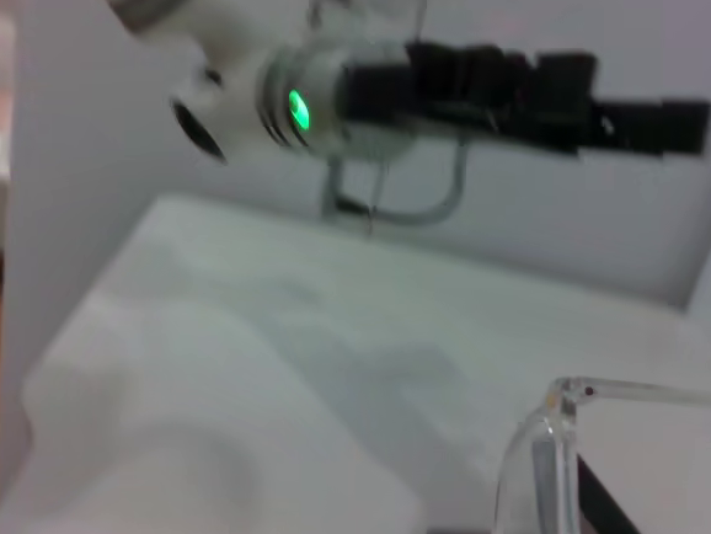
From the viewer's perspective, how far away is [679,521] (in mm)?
473

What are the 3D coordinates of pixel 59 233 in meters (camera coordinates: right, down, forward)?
(-0.310, -0.035, 0.787)

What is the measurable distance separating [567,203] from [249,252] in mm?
341

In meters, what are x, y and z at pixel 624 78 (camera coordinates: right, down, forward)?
(0.261, -0.184, 0.731)

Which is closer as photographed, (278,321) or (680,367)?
(278,321)

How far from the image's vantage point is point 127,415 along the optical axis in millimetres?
412

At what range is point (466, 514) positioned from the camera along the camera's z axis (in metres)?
0.417

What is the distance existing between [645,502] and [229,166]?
19.20 inches

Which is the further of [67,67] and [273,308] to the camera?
[67,67]

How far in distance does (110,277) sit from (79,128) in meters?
0.254

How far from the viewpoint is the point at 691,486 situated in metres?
0.516

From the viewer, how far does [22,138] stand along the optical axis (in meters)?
0.746

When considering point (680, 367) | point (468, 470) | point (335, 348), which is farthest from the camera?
point (680, 367)

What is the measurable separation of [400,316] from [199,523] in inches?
12.00

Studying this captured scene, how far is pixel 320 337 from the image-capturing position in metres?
0.555

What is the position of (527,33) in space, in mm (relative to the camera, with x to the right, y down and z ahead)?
(163, -221, 711)

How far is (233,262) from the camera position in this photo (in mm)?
637

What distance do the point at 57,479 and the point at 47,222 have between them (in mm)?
486

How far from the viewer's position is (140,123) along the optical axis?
739mm

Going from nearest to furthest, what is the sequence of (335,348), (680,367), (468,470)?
(468,470), (335,348), (680,367)

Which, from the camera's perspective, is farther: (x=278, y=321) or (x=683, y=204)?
(x=683, y=204)

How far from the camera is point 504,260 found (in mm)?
804

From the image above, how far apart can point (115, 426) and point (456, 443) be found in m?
0.211
